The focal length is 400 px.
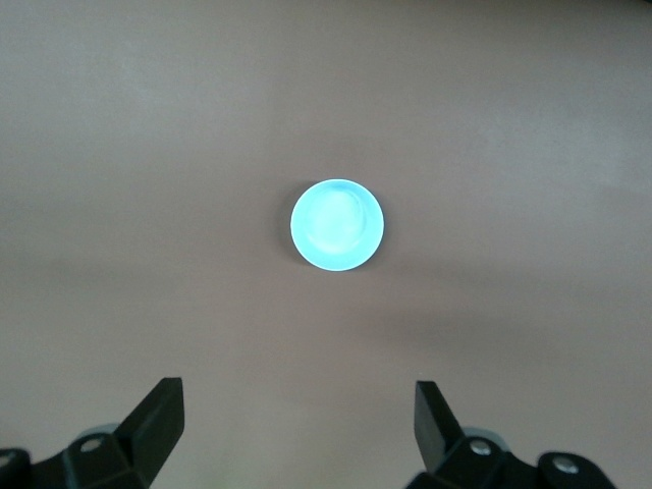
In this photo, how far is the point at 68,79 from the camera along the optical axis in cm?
50.1

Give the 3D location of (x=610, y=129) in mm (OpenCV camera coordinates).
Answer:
(387, -160, 536)

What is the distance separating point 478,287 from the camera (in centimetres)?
57.7

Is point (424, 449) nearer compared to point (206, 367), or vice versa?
point (424, 449)

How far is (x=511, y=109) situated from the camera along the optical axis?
0.53m

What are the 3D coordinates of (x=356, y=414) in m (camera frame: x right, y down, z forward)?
(0.043, 0.263, 0.615)

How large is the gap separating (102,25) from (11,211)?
0.28 metres

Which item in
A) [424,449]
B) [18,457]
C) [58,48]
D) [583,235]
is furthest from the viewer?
[583,235]

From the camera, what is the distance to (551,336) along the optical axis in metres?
0.60

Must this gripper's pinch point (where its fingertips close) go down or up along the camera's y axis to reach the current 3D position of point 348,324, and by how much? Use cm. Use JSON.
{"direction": "down", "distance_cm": 5.6}

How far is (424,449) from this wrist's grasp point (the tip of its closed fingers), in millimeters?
54

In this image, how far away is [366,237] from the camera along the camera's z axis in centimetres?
54.4

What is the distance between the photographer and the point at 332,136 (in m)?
0.53

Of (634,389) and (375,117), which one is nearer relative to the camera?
(375,117)

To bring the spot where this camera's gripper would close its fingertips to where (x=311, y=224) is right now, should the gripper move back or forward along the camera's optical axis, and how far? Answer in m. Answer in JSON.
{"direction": "forward", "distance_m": 0.382}

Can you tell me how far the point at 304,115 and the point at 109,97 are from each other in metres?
0.25

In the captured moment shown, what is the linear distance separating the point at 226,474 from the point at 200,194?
0.45 metres

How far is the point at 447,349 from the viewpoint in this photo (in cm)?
59.6

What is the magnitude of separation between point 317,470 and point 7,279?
1.786ft

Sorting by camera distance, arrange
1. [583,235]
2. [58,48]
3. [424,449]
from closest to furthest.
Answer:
1. [424,449]
2. [58,48]
3. [583,235]

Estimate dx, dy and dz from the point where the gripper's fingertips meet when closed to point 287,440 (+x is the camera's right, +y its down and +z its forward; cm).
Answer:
(-5.4, 24.9, 45.8)

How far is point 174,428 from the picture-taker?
0.14m

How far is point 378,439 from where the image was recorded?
0.63 meters

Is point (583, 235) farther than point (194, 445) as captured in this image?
No

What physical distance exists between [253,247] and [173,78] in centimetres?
24.2

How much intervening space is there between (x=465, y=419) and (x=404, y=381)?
120 millimetres

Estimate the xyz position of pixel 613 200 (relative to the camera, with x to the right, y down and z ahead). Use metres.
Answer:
(0.406, -0.065, 0.556)
